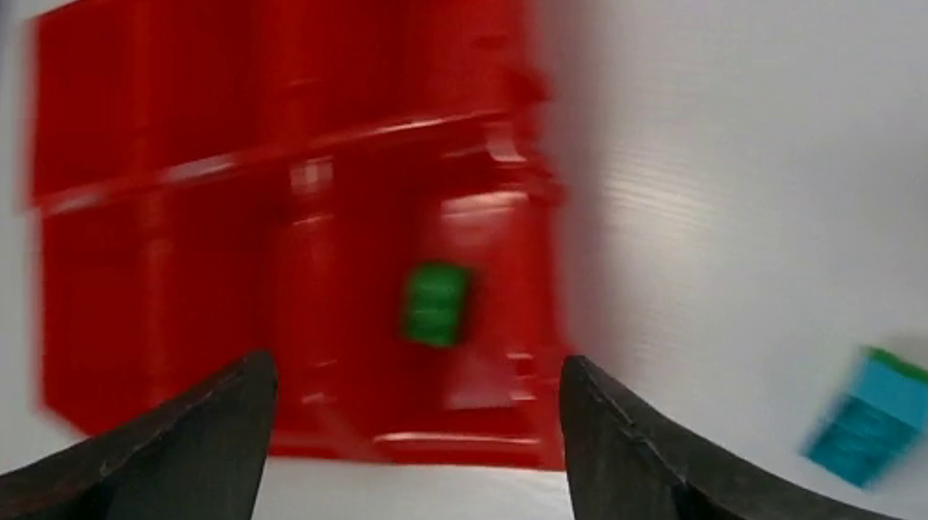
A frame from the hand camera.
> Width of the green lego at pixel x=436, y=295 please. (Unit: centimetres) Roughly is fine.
It's about 3 cm across.
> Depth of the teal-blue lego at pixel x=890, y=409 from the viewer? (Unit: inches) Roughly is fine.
11 in, roughly.
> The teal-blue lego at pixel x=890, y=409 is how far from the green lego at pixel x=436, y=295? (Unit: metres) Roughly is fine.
About 0.22 m, straight-line.
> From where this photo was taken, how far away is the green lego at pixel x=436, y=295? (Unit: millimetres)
Approximately 405 mm.
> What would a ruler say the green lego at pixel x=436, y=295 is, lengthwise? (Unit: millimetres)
Approximately 46 mm.
